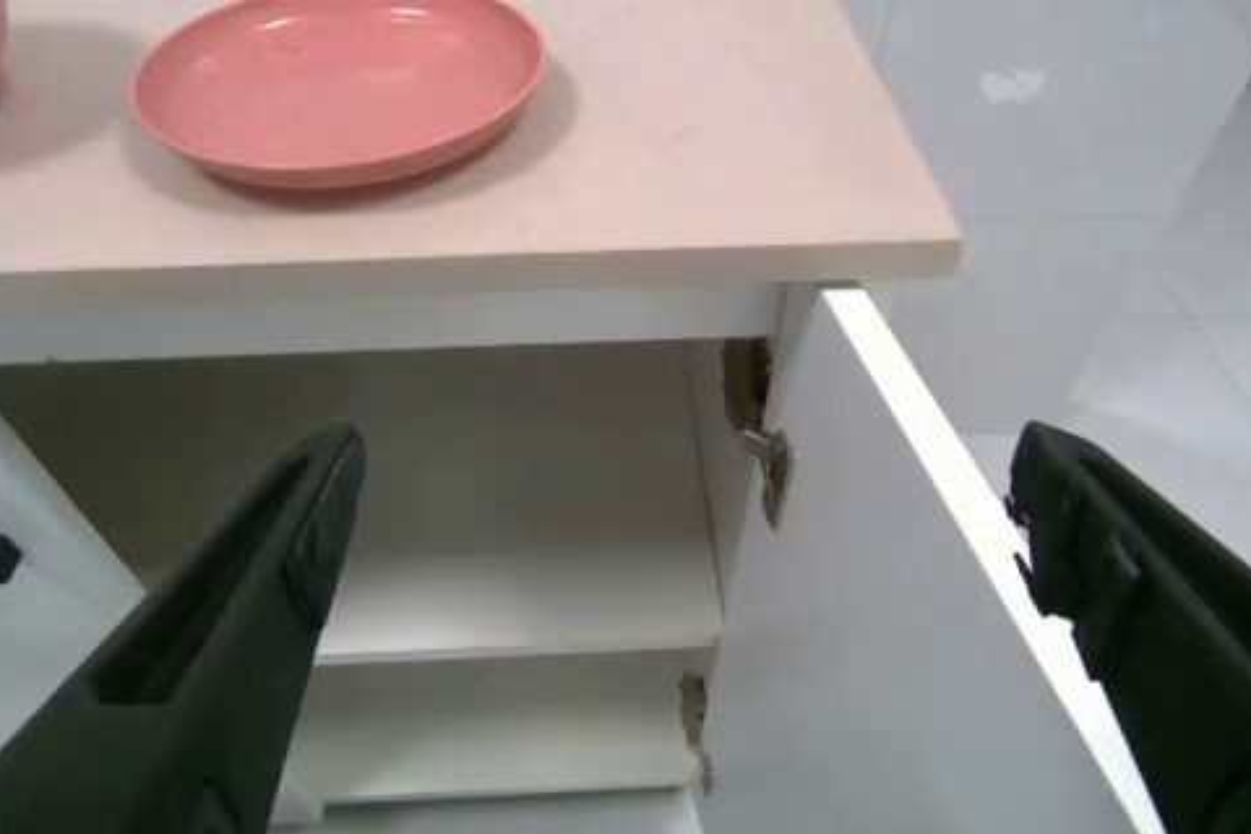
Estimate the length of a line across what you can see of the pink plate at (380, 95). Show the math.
Real size ≈ 15.3 cm
Edge pixels: (134, 95), (527, 95)
Size in the image = 527 - 134 = 393 px
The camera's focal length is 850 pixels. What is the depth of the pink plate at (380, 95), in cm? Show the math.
Distance from the camera = focal length × real size / size in the image = 850 × 15.3 / 393 = 33.1 cm
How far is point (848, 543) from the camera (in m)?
0.321
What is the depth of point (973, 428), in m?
1.283
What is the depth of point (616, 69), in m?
0.378
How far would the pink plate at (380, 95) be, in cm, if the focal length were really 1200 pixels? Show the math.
Distance from the camera = focal length × real size / size in the image = 1200 × 15.3 / 393 = 46.7 cm
